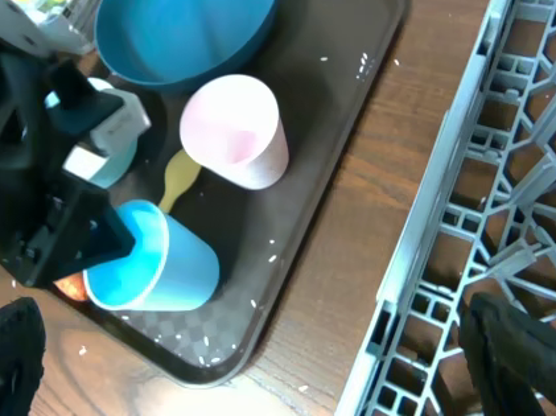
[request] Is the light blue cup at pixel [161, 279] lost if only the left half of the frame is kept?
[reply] no
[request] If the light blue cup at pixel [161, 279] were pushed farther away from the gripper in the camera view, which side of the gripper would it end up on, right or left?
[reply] left
